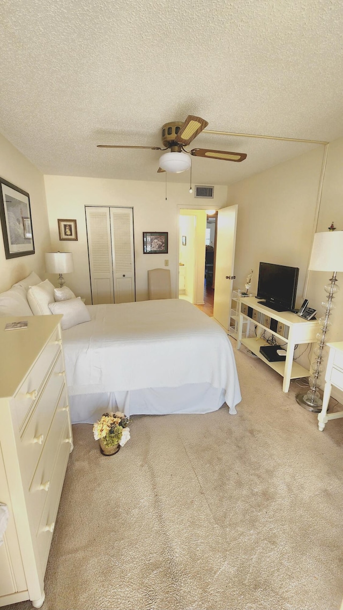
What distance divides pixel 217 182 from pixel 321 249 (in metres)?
2.67

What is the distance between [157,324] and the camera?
239 cm

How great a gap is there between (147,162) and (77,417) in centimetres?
298

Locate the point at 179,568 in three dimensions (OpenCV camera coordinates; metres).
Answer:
(0.04, 1.26, 1.19)

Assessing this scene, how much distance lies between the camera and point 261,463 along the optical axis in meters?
1.76

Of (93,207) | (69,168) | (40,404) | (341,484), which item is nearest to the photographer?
(40,404)

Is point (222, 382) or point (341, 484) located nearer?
point (341, 484)

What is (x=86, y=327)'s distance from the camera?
228 centimetres

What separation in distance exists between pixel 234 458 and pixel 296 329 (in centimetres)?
134

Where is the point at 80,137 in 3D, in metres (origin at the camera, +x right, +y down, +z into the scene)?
(-0.89, -1.63, 2.43)

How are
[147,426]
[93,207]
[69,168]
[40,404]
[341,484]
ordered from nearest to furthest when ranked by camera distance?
1. [40,404]
2. [341,484]
3. [147,426]
4. [69,168]
5. [93,207]

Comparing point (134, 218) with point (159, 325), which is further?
point (134, 218)

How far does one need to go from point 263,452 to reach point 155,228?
361 centimetres

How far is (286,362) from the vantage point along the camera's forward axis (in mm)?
2557

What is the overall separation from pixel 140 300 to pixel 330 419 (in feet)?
10.8

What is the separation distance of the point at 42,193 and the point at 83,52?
2.72 m

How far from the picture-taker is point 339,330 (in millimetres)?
2422

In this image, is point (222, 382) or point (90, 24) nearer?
point (90, 24)

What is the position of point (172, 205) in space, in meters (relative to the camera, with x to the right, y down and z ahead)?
(0.02, -1.73, 4.32)

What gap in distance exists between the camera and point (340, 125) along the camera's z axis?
2.14 metres

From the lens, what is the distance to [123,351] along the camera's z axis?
2.01 m

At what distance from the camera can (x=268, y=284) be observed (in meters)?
3.12

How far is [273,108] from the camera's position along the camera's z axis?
1902 mm
